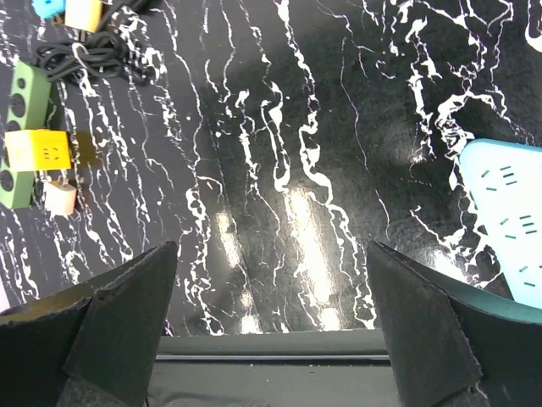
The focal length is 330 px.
Please provide the camera-relative position of the yellow cube plug as an (x, y, z) triple in millimeters, using the convention x right, y down, z forward. -345, -84, 479
